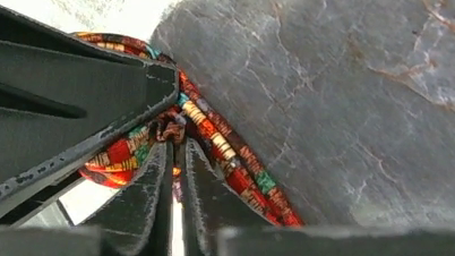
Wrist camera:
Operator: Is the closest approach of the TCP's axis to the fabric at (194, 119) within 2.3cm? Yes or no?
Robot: Yes
